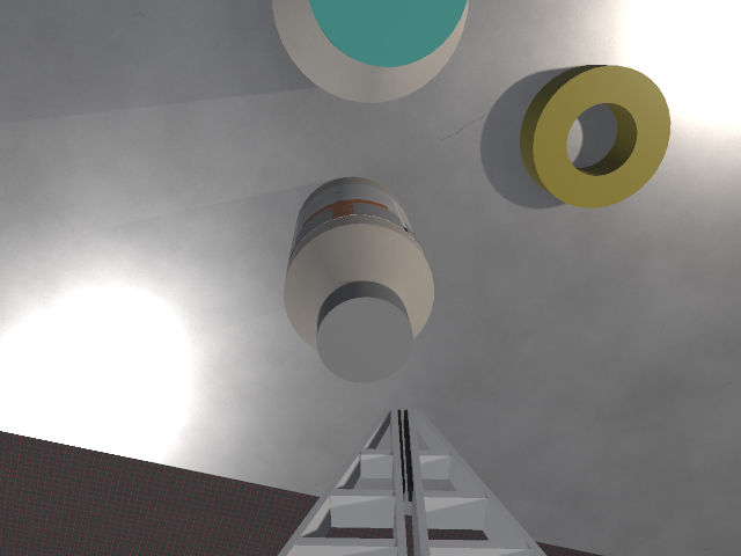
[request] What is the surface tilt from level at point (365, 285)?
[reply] 89°
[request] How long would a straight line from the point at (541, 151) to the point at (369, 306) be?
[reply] 12.9 cm
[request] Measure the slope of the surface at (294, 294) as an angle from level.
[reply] 57°
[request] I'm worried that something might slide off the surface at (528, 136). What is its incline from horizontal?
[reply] 89°
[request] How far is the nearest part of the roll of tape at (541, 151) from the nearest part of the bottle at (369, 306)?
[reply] 6.2 cm
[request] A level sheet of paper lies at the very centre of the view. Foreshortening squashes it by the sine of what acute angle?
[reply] 68°
